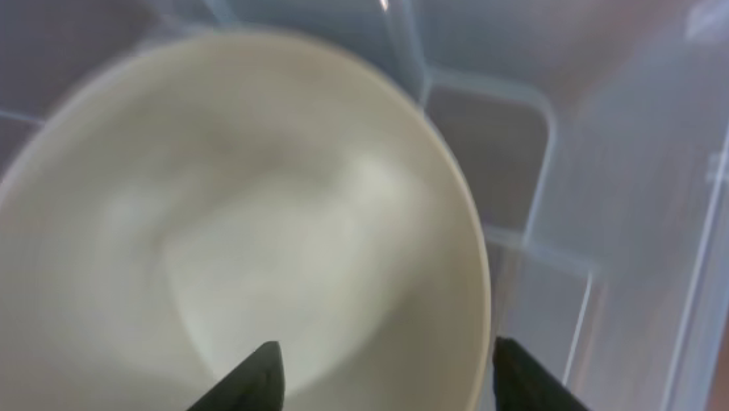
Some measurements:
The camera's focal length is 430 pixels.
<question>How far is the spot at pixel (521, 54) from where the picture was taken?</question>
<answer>Roughly 22.5 cm</answer>
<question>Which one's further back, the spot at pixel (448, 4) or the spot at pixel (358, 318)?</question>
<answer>The spot at pixel (448, 4)</answer>
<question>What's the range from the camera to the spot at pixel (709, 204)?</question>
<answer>Roughly 20.1 cm</answer>
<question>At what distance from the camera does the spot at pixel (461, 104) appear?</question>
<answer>Roughly 22.8 cm</answer>
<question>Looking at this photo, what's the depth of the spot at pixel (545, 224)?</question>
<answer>Roughly 21.5 cm</answer>
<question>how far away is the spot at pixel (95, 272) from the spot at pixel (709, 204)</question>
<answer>Roughly 29.9 cm</answer>
